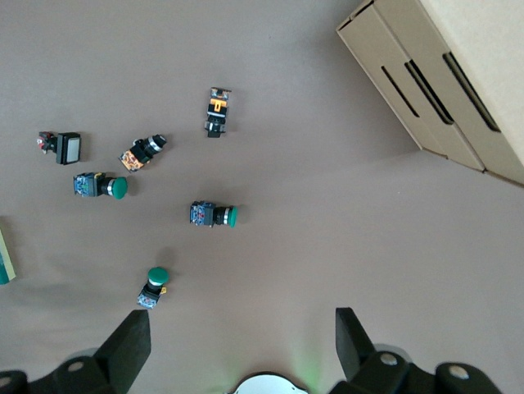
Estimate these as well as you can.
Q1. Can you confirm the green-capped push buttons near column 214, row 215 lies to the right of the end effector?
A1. nope

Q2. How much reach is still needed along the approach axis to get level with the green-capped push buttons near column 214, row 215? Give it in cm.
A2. 38.9 cm

